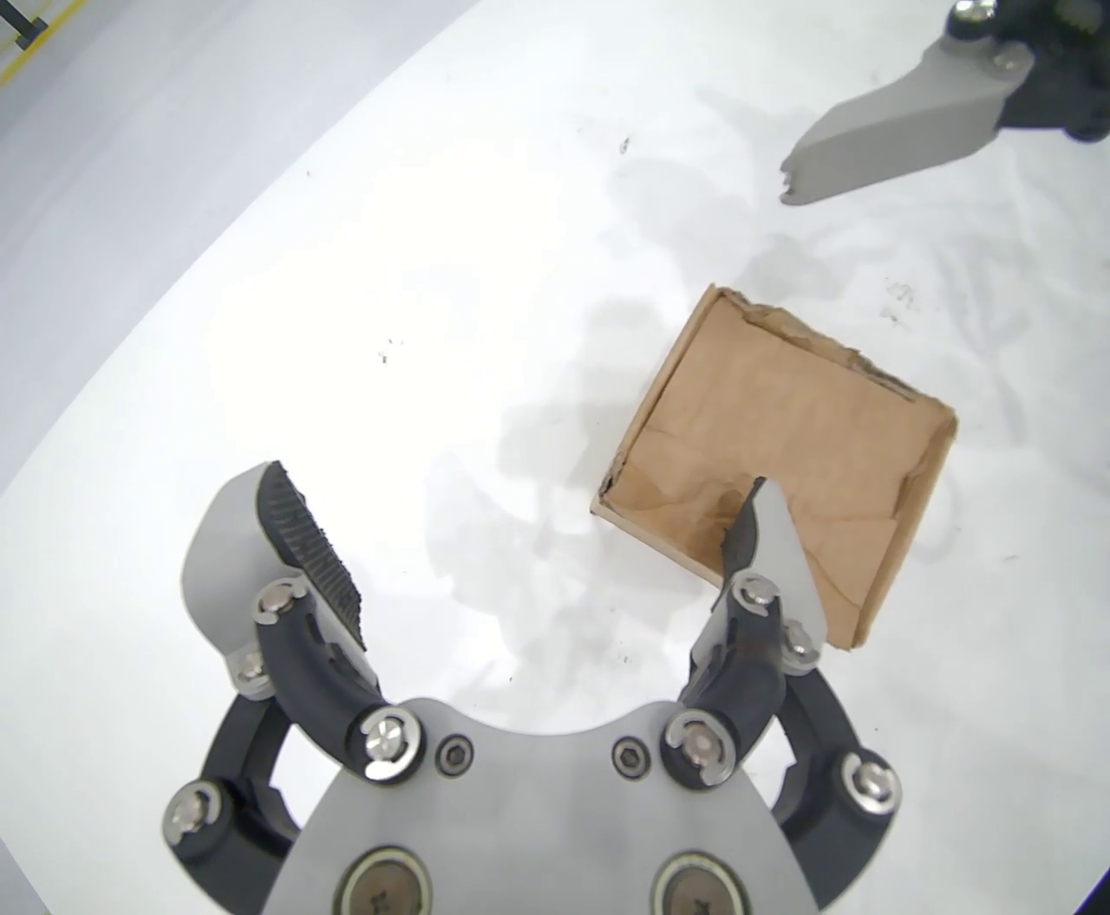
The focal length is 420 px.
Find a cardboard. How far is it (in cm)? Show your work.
Position in the image: (753, 395)
Edges: (647, 395), (915, 531)
Apparent size = sqrt((915 - 647)^2 + (531 - 395)^2) = 301 px
Actual size ≈ 8.7 cm
Depth = focal length * actual size / apparent size = 420 * 8.7 / 301 = 12.1 cm
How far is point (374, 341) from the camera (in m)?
0.22
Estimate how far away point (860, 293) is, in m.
0.20
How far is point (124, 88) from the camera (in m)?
1.09
